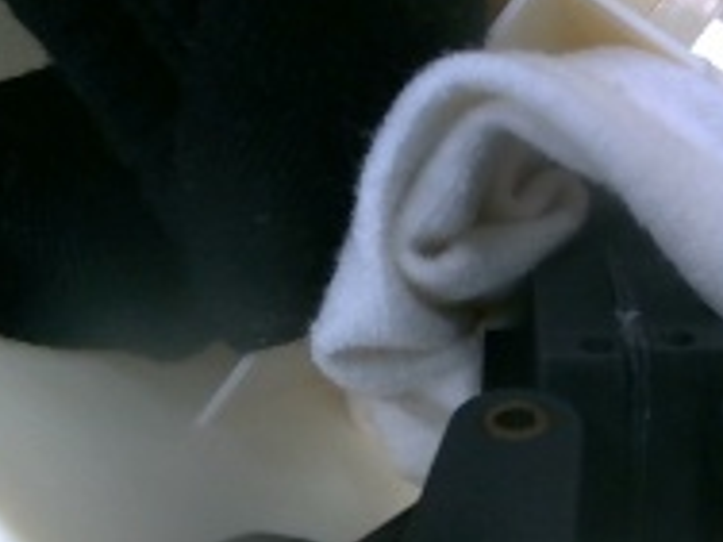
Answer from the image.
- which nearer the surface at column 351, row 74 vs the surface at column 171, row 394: surface at column 351, row 74
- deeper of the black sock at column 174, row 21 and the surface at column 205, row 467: surface at column 205, row 467
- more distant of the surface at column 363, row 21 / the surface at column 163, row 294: surface at column 163, row 294
